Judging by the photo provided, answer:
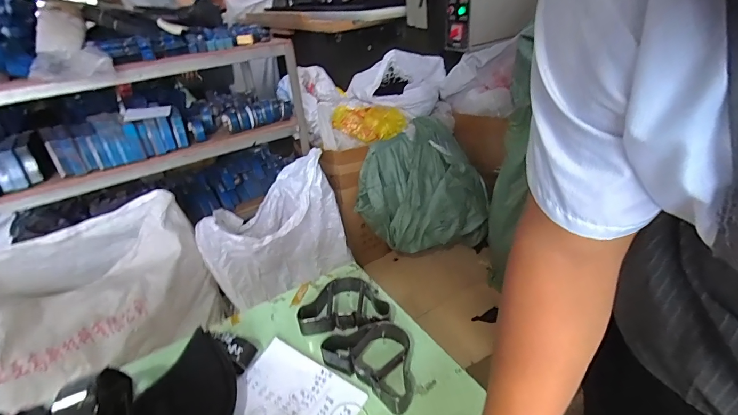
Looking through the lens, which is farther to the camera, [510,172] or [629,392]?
[510,172]

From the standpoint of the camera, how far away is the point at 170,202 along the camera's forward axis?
3.692 feet

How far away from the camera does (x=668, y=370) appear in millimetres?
482

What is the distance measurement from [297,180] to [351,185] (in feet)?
0.878

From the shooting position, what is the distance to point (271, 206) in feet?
4.584

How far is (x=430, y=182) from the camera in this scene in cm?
152.9

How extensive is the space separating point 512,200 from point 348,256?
0.663m

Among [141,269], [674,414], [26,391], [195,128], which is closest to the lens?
[674,414]

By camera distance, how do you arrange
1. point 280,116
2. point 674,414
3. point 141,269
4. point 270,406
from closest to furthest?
1. point 270,406
2. point 674,414
3. point 141,269
4. point 280,116

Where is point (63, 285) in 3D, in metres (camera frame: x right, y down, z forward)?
(-0.931, 0.238, 1.142)

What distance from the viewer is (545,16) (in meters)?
0.213

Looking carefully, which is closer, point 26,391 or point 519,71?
point 26,391

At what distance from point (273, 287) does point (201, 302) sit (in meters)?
0.246

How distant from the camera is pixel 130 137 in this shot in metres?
1.144

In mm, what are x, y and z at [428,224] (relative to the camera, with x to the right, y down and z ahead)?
(244, 68, 1525)

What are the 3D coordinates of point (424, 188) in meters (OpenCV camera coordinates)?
(0.225, -0.079, 1.526)

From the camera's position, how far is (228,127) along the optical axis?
4.416 ft

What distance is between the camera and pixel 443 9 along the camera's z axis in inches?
69.63

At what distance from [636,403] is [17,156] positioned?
150.8cm

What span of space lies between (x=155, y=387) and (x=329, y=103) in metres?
1.385

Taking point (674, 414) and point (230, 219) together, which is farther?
point (230, 219)

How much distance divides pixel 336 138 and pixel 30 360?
1.106 metres

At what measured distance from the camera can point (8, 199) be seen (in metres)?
1.009
